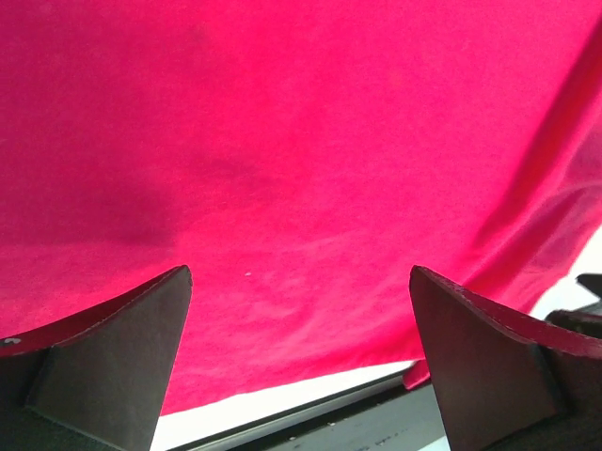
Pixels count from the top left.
**How far back from the lens is the point at (184, 281)?
A) 0.08m B) 0.25m C) 0.14m**
C) 0.14m

**Along the viewing direction, how far away is the point at (562, 258)?
A) 0.76m B) 0.18m C) 0.37m**
C) 0.37m

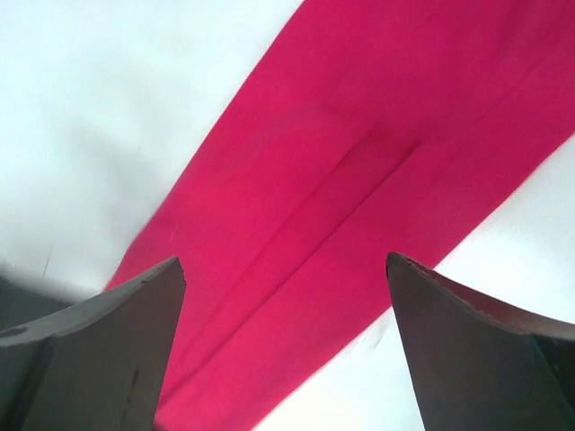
**How far back from the lens is the point at (408, 231)?
A) 1.39m B) 0.29m C) 0.83m D) 0.49m**
B) 0.29m

**Along the viewing direction, how far away is the point at (47, 74)?
A) 0.44m B) 0.23m**
A) 0.44m

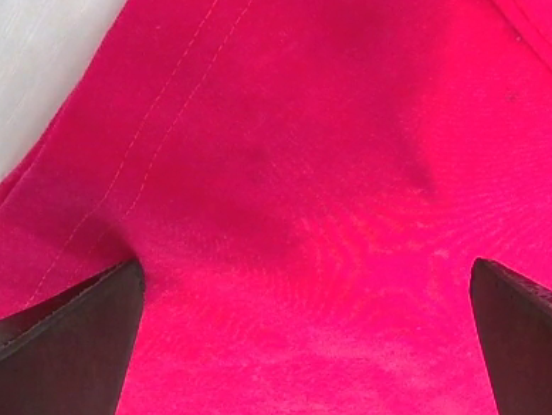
**How far back from the lens is the point at (87, 58)?
A) 0.25m B) 0.17m C) 0.12m**
C) 0.12m

**Along the viewing direction, how far away is the point at (23, 90)?
A) 0.08m B) 0.12m**
B) 0.12m

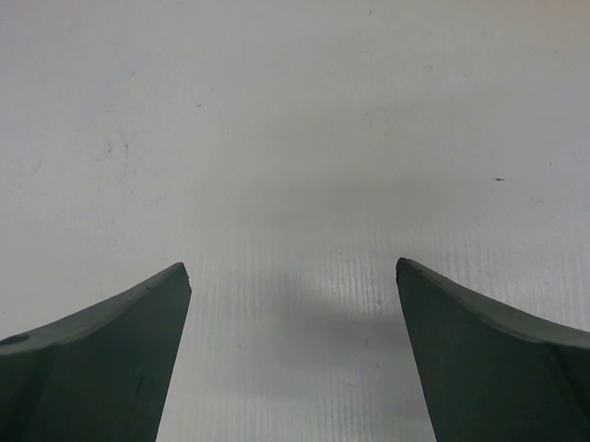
**How far back from the lens is the point at (423, 351)?
A) 0.20m B) 0.12m**
B) 0.12m

**Along the viewing direction, how far away is the point at (271, 138)?
A) 0.50m B) 0.25m**
B) 0.25m

